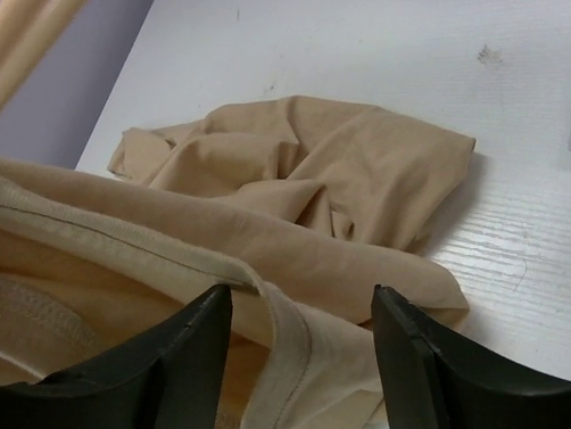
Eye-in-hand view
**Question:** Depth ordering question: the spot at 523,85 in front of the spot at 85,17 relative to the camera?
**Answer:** yes

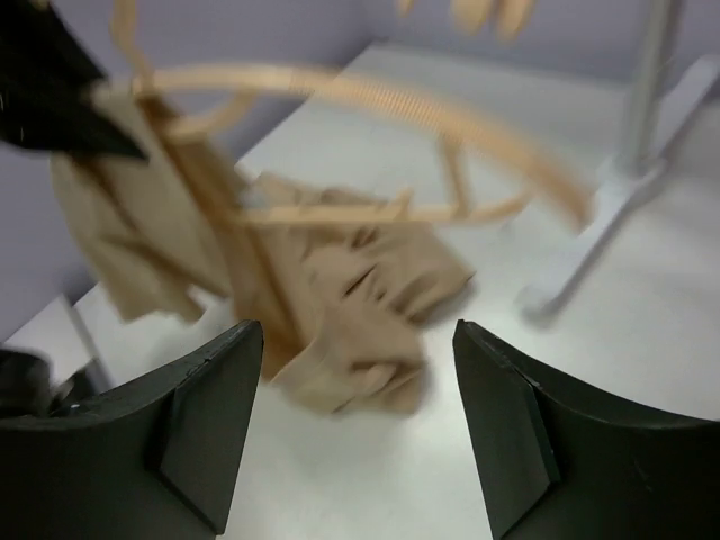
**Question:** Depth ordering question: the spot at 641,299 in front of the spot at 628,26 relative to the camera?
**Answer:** yes

